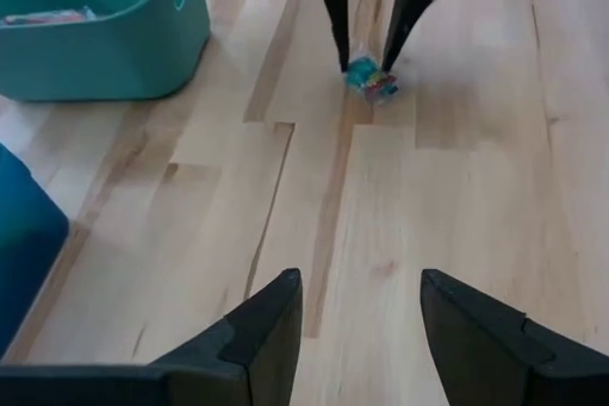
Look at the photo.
Seen from the gripper's frame, the fingertips reach the teal bin seen at column 124, row 55 by moving 15.6cm left, 7.1cm up and 20.0cm forward.
